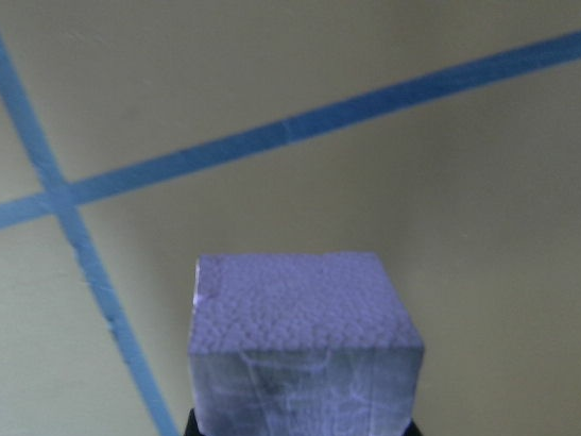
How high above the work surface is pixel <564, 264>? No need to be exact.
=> Its height is 0mm.
